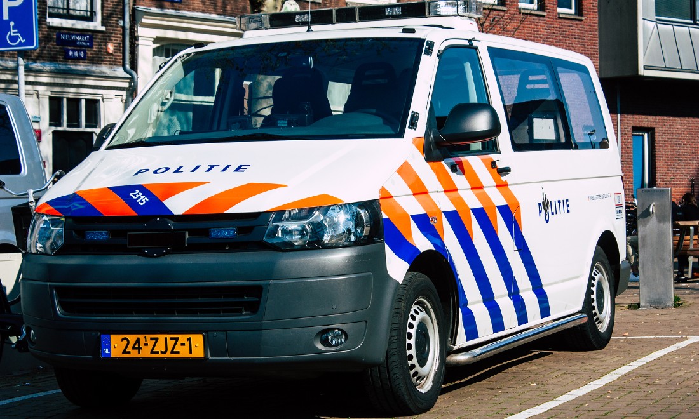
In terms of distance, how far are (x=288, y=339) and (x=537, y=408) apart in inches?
68.3

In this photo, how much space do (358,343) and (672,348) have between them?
4270 mm

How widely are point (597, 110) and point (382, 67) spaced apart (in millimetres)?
3314

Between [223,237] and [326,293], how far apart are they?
0.55 meters

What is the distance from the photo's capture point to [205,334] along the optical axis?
17.6 ft

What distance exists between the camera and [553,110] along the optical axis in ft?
27.1

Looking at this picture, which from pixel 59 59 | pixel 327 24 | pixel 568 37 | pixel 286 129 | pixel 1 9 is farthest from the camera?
pixel 568 37

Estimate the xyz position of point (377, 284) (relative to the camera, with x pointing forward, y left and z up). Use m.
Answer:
(5.46, -0.13, -0.36)

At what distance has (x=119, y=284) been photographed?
5.46 meters

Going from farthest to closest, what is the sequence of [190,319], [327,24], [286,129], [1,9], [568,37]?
1. [568,37]
2. [1,9]
3. [327,24]
4. [286,129]
5. [190,319]

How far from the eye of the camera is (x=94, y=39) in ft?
78.0

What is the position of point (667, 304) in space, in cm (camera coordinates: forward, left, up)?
(1248, -349, -104)

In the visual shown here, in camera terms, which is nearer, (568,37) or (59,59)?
(59,59)

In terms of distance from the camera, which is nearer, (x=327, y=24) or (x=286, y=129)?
(x=286, y=129)

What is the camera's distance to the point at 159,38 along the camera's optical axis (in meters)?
24.8

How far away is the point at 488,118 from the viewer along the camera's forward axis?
20.5 ft

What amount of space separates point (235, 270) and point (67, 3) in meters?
19.6

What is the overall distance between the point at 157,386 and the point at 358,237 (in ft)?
9.39

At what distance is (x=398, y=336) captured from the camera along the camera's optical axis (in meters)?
5.68

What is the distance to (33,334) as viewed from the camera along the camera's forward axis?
19.3 feet

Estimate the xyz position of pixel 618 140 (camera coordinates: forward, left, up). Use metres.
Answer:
(31.00, -7.34, 1.88)

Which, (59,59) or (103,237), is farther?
(59,59)

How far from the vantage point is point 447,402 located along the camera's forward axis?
21.6 feet
